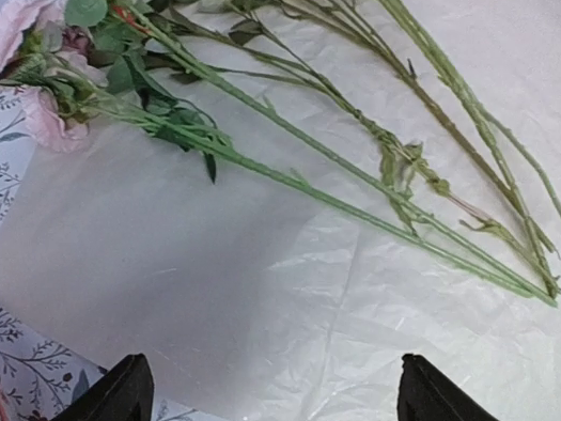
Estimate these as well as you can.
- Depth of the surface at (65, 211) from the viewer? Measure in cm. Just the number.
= 23.6
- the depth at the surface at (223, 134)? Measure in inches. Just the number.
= 9.6
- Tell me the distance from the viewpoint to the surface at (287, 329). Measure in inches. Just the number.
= 8.3
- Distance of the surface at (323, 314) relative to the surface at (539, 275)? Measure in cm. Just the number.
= 15.9
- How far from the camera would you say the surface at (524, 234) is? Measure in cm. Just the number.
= 22.2
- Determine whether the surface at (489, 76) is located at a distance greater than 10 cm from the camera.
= yes
